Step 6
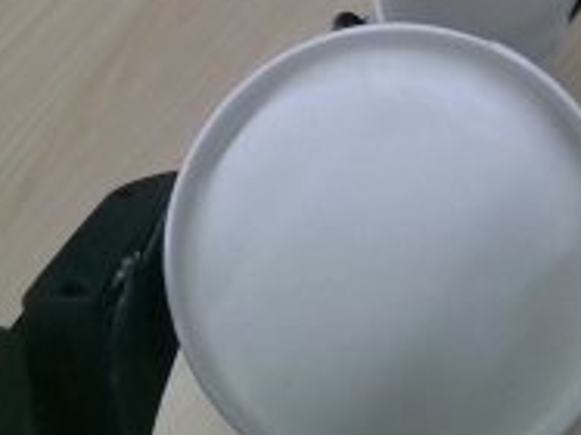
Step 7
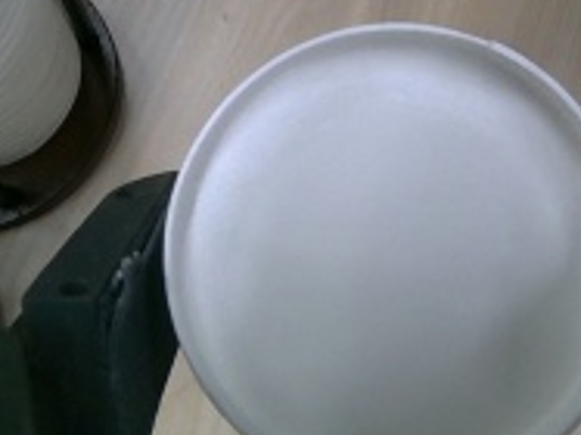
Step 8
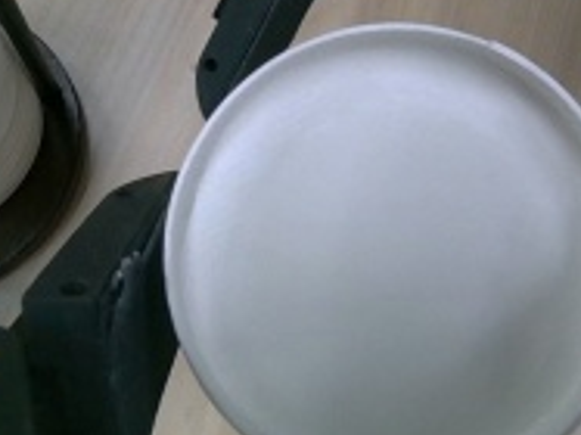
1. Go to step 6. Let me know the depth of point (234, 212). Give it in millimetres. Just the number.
87
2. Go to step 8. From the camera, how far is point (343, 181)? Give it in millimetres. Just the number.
86
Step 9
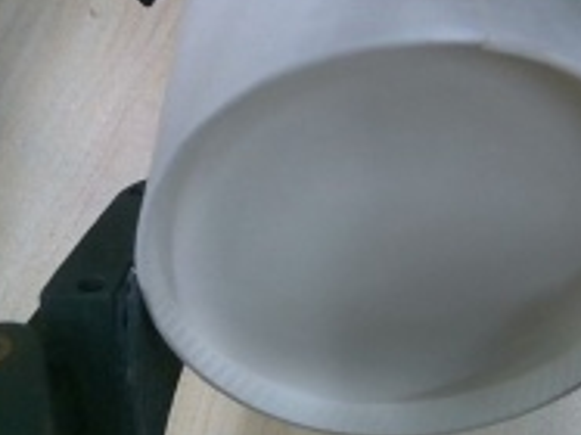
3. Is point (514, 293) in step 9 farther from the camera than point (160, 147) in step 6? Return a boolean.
false
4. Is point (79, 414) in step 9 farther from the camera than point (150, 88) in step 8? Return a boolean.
false
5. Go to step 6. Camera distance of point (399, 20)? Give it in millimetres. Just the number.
234
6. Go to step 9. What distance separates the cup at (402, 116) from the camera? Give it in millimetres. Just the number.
63
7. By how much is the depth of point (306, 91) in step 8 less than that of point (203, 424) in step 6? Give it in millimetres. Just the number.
252
